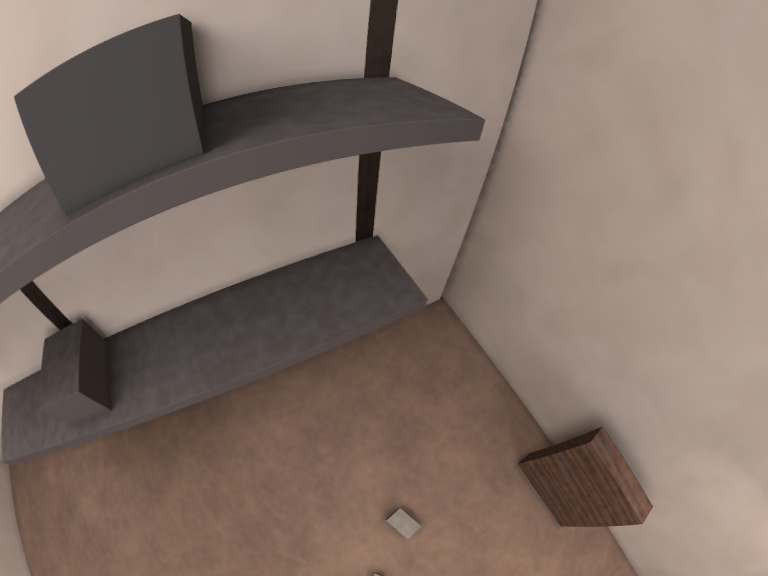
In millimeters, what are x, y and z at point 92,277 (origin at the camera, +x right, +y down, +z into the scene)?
(-851, -31, 563)

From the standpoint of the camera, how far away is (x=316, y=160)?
0.401m

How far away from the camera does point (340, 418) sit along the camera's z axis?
138.8cm

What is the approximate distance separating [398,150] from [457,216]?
0.543 meters

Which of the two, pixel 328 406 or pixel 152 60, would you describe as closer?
pixel 152 60

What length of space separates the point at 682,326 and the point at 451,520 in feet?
4.217

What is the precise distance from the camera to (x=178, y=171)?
0.296m

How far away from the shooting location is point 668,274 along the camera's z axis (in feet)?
2.064

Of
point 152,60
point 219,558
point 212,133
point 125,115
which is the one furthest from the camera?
point 219,558

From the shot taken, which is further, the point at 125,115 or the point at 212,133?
the point at 212,133

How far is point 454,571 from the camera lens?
0.915m

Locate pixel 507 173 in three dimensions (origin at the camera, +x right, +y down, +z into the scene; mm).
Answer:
(523, -485, 1114)

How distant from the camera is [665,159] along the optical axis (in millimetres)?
521

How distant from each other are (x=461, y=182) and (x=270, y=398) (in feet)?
4.584

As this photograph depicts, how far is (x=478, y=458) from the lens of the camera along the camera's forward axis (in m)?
1.300

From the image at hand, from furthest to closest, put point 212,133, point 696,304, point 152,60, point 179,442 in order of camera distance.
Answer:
point 179,442 → point 696,304 → point 212,133 → point 152,60

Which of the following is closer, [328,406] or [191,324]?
[191,324]

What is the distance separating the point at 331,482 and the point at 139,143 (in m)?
1.445

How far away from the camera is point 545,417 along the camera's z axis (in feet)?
4.452

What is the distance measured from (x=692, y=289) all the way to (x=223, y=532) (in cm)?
211.5

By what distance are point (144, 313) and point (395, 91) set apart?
3.309ft

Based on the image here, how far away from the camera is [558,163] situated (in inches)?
34.67

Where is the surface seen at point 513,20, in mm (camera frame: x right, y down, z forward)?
(425, -878, 618)
